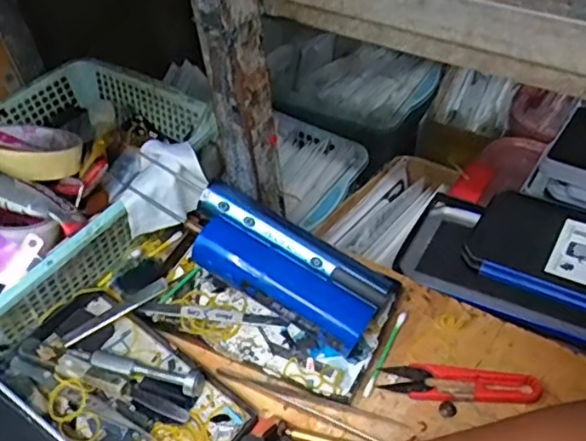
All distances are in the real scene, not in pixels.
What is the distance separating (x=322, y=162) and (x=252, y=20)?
0.349 meters

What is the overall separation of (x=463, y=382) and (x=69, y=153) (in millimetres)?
359

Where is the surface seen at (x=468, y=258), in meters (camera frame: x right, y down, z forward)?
(0.137, 0.030, 0.467)

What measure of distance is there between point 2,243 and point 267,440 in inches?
9.03

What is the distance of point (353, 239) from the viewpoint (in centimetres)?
60.5

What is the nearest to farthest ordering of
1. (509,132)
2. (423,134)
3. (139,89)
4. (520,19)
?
1. (520,19)
2. (139,89)
3. (509,132)
4. (423,134)

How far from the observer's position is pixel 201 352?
43.1cm

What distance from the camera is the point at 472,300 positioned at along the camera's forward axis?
1.491ft

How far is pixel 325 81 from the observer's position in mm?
743

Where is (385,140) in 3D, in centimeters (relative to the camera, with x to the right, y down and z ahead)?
(11.4, -9.8, 73.9)

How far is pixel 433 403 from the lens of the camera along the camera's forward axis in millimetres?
389

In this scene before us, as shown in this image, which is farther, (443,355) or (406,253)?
(406,253)

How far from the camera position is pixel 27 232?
0.429 meters

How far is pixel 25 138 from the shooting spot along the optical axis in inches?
21.20

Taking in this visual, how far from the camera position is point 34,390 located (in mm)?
406

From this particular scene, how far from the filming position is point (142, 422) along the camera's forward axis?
38.8 centimetres

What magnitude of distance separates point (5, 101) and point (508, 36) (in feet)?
1.419

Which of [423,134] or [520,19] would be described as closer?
[520,19]

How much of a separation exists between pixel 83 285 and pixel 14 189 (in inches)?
3.41

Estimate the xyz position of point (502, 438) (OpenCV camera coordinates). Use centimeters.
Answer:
(10.7, 11.1, 30.4)

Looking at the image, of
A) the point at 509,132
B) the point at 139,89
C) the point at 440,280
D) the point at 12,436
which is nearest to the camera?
the point at 12,436

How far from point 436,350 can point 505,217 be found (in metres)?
0.149

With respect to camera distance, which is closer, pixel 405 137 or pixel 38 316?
pixel 38 316
